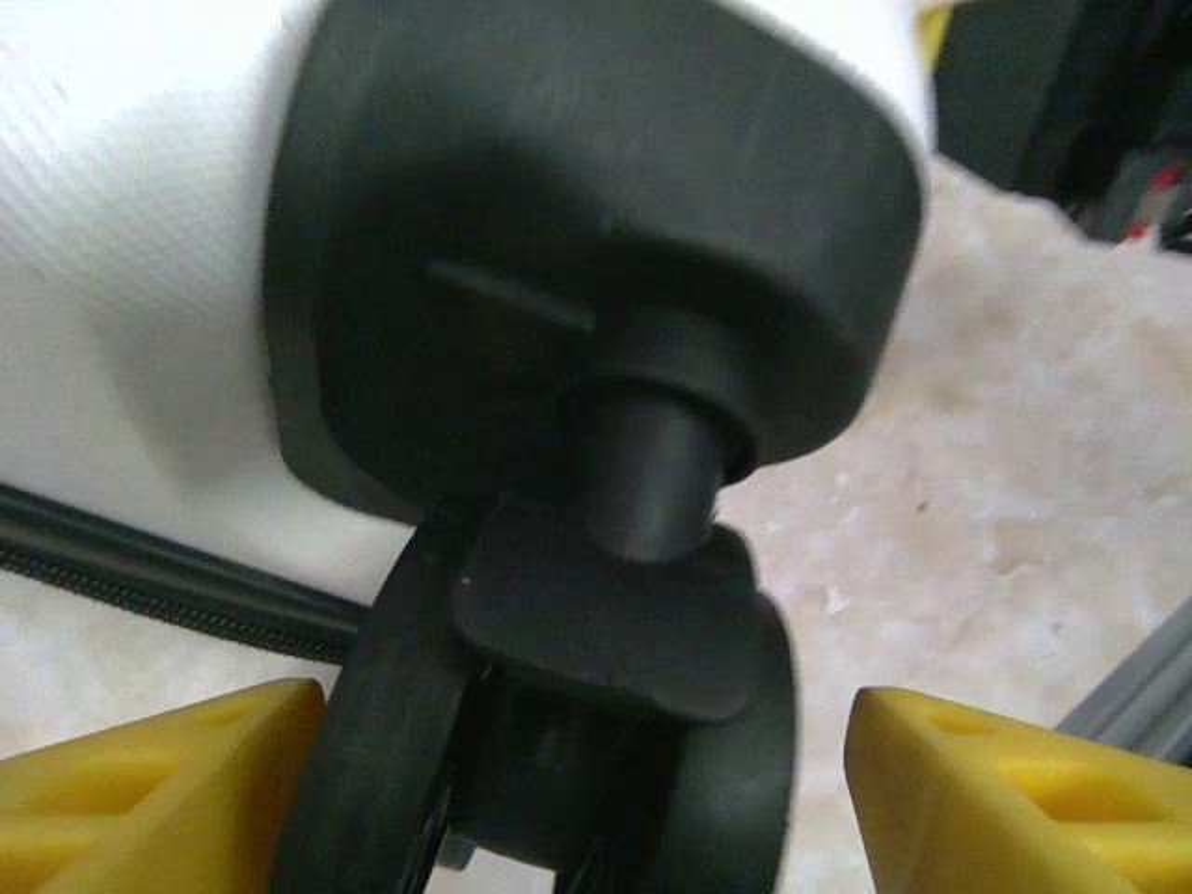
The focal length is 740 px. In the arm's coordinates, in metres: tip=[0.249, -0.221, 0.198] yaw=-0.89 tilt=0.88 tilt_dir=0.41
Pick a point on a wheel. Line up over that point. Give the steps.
Wheel: at (365, 827)
Spot straight below the gripper: (590, 720)
Offset right in the picture ≈ -0.027 m
Offset up in the picture ≈ -0.010 m
Picture right, in the arm's axes = (cos(yaw), sin(yaw)) = (cos(-0.89), sin(-0.89)) = (0.629, -0.777)
Picture up, in the arm's axes = (-sin(yaw), cos(yaw)) = (0.777, 0.629)
Move = offset right · picture right + offset up · picture up = -0.027 · (0.629, -0.777) + (-0.010) · (0.777, 0.629) = (-0.025, 0.015) m
New position = tip + move = (0.249, -0.221) + (-0.025, 0.015) = (0.224, -0.206) m
Length of the move = √((-0.025)² + 0.015²) = 0.029 m
Lined up to begin with (within 0.02 m)? 0.029 ≥ 0.02, so no
